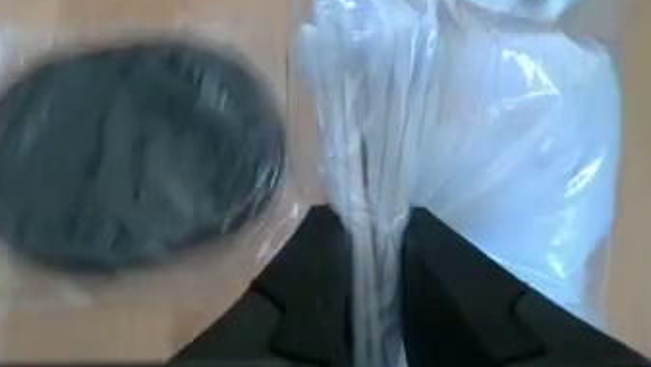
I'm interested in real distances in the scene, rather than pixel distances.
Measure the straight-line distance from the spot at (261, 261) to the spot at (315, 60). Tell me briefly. I'd say 10.9 cm.
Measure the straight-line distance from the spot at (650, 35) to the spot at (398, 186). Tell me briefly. I'd say 23.8 cm.
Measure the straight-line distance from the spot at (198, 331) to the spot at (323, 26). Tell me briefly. I'd say 11.7 cm.
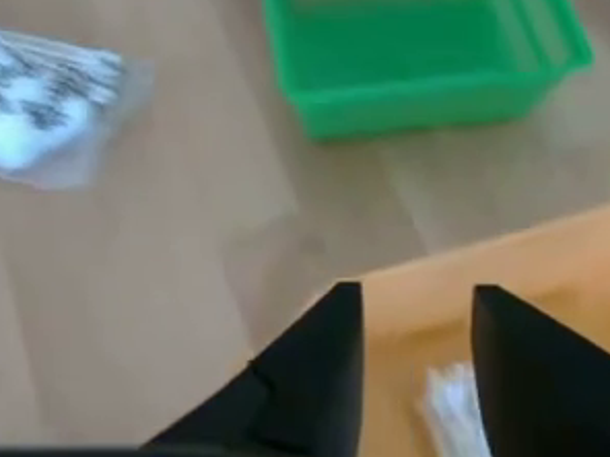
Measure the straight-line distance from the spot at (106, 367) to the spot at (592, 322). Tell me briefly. I'd say 22.4 cm.
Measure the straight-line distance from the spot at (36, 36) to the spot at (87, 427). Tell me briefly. I'd say 21.8 cm.
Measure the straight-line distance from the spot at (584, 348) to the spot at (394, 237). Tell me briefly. I'd say 25.3 cm.
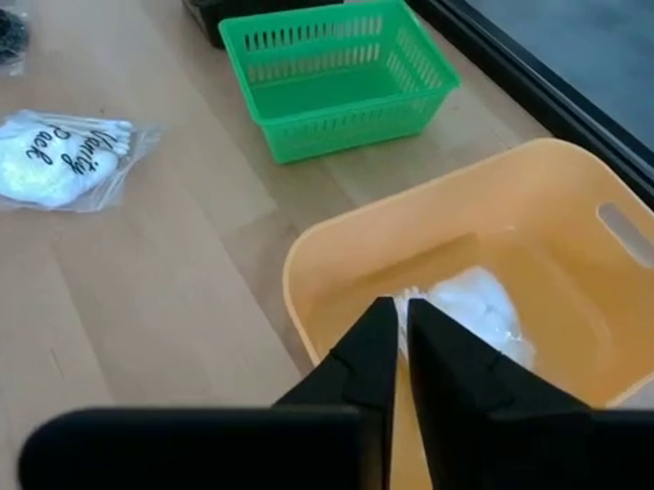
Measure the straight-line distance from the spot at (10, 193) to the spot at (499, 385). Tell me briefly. I'd say 33.1 cm.
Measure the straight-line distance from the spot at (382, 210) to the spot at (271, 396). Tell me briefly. I'd say 12.2 cm.
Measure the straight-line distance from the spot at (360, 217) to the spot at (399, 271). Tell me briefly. I'd say 7.7 cm.
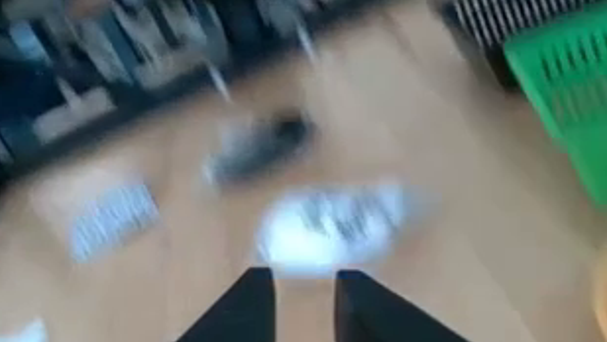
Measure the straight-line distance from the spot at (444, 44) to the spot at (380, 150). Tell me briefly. I'd say 15.9 cm.
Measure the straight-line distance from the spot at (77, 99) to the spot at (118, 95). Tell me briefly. I'd say 6.2 cm.
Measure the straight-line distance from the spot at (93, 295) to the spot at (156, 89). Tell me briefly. I'd say 33.6 cm.
